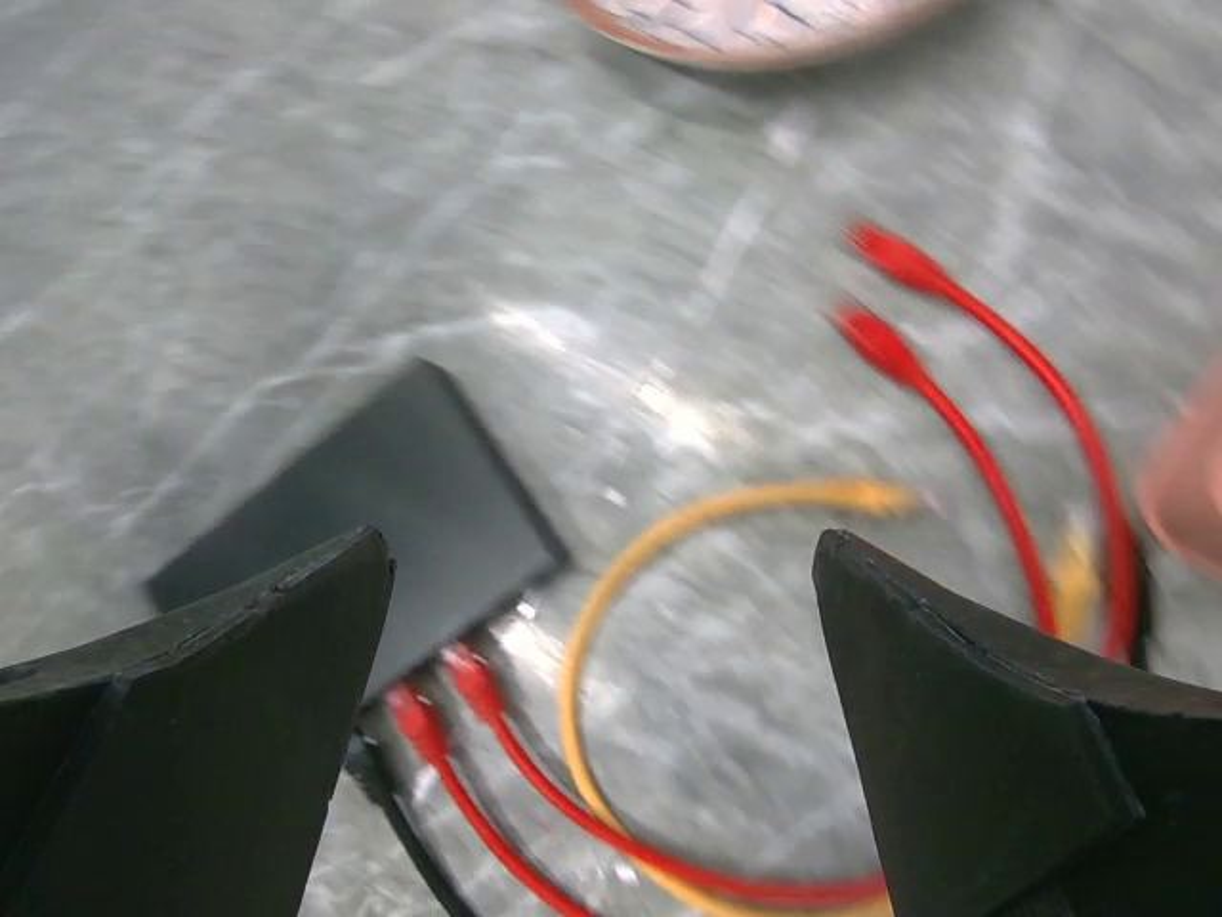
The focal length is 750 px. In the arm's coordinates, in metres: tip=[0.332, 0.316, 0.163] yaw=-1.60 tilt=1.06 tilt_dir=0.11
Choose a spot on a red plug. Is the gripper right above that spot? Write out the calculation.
Red plug: at (881, 247)
Spot straight below the gripper: (712, 564)
Error right in the image ≈ 0.068 m
Error up in the image ≈ 0.116 m
Image right, in the arm's axes = (cos(yaw), sin(yaw)) = (cos(-1.60), sin(-1.60)) = (-0.029, -1.000)
Image up, in the arm's axes = (-sin(yaw), cos(yaw)) = (1.000, -0.029)
Move = error right × image right + error up × image up = 0.068 × (-0.029, -1.000) + 0.116 × (1.000, -0.029) = (0.114, -0.071) m
New position = tip + move = (0.332, 0.316) + (0.114, -0.071) = (0.446, 0.245) m
Length of the move = √(0.114² + (-0.071)²) = 0.134 m
Lined up (within 0.02 m)? 0.134 ≥ 0.02, so no
